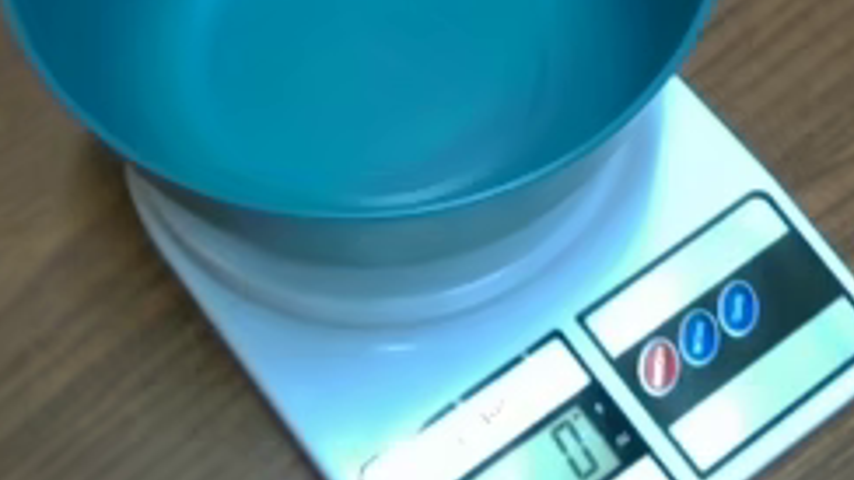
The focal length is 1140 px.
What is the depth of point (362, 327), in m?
0.303
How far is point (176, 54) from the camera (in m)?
0.307
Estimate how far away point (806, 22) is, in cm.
36.7
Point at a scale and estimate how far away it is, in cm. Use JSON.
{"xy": [537, 387], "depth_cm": 30.4}
